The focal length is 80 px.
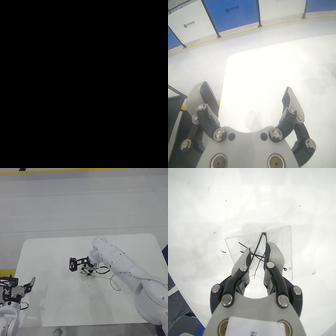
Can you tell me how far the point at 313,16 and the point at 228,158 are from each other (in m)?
3.918

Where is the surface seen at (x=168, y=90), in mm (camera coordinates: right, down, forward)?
(-1819, 152, 1493)

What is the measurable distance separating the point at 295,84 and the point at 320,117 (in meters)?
0.121

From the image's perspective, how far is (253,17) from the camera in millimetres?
2353

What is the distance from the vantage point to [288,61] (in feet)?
1.129

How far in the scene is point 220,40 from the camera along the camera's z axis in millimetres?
2481

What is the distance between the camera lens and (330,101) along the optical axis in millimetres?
216

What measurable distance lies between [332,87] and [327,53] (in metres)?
0.193

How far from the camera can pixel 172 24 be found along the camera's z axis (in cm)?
216.3

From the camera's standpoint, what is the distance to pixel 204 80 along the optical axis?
1453 mm

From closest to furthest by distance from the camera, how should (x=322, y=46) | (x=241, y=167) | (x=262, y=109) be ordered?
(x=241, y=167), (x=262, y=109), (x=322, y=46)

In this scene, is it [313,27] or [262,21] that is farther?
[262,21]

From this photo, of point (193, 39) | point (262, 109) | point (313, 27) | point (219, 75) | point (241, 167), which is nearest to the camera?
point (241, 167)

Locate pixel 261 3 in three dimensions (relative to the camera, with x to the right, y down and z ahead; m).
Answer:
(0.289, -2.346, 2.071)

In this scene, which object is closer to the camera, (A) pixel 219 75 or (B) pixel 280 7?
(A) pixel 219 75

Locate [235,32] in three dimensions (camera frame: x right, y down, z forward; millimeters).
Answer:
(-576, -1821, 2623)

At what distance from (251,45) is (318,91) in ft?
6.310

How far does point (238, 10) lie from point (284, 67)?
112.01 inches

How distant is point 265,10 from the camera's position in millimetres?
2224

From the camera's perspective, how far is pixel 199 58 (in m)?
2.017

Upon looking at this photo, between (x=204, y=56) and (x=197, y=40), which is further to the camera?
(x=197, y=40)

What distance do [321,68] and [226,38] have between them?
9.362ft

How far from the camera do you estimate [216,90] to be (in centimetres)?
125.3
